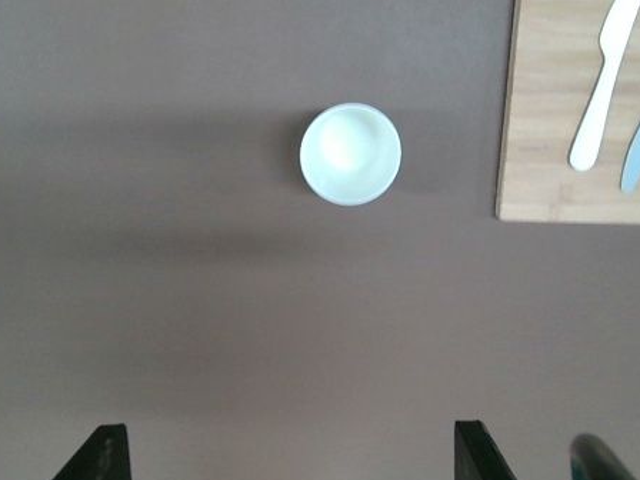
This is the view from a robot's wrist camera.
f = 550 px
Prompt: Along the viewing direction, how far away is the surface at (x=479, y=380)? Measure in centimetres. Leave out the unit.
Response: 55.7

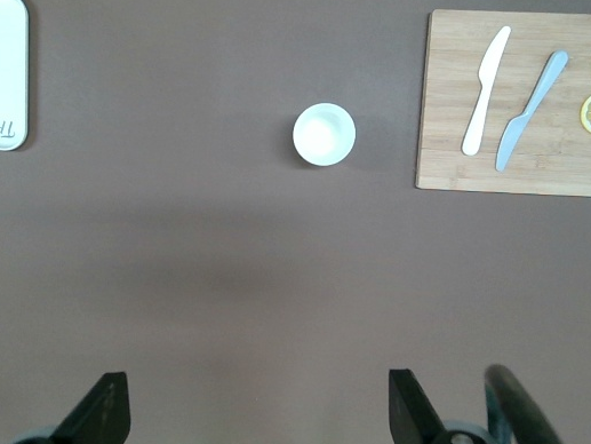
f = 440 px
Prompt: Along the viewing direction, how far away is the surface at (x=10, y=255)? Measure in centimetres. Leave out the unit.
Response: 66.4

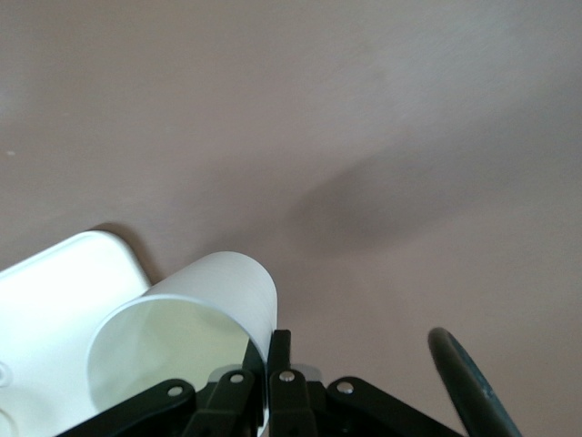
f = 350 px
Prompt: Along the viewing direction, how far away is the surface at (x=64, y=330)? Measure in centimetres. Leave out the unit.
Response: 33.4

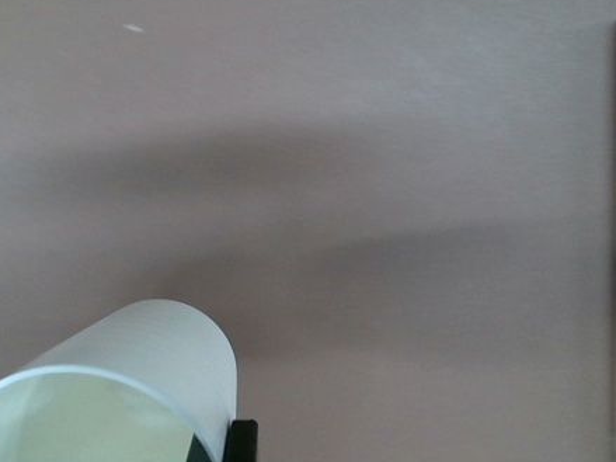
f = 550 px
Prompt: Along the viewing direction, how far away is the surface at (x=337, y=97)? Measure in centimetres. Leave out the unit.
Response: 27.1

